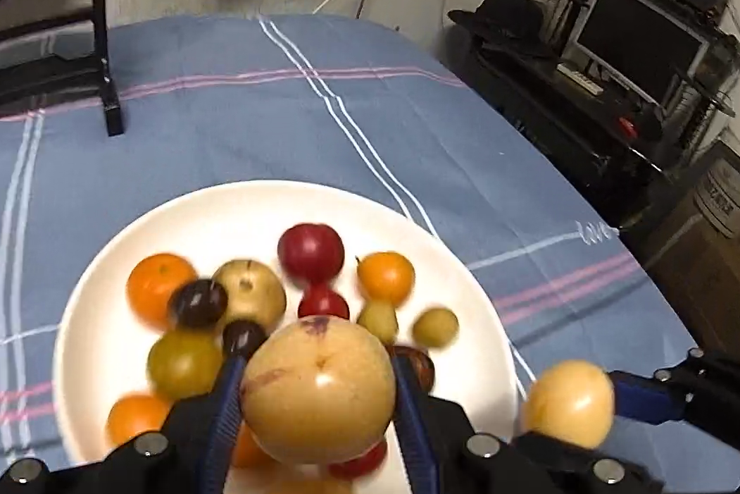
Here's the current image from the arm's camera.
Using the smooth round tan fruit at [317, 388] as the baseline, is the white plate at [211, 226] closer to the camera or farther from it?
Answer:
Farther.
In the camera's frame, what displacement brings the orange fruit at [157, 277] to where the white plate at [211, 226] is? Give left/right, up/down and forward/back.
Answer:
Right: 0.7 inches / up: 1.2 inches / forward: 2.3 inches.
Is the smooth round tan fruit at [317, 388] thinner than 0.6 inches in width? Write 1 for yes and 0 for no.
Answer:
0
To put the smooth round tan fruit at [317, 388] where the orange fruit at [157, 277] is, should it go right or left in the photo?
Answer:
Left.
In the image, is the smooth round tan fruit at [317, 388] down or up with respect to the orange fruit at [157, 277]?
Answer:
Down.
